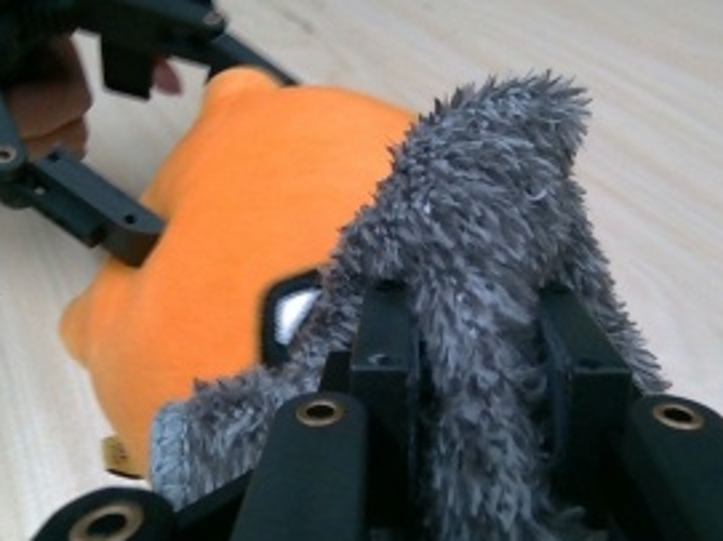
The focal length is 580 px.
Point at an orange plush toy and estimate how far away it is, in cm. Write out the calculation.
Pixel: (276, 166)
Endpoints: (105, 407), (325, 89)
Span in the image = √((325 - 105)² + (407 - 89)²) = 387 px
True span ≈ 10.5 cm
Depth = focal length · true span / span in the image = 580 · 10.5 / 387 = 15.7 cm
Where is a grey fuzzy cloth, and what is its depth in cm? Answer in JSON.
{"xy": [473, 230], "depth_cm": 8.8}
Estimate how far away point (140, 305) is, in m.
0.150
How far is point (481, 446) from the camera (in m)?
0.075
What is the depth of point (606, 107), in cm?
31.7
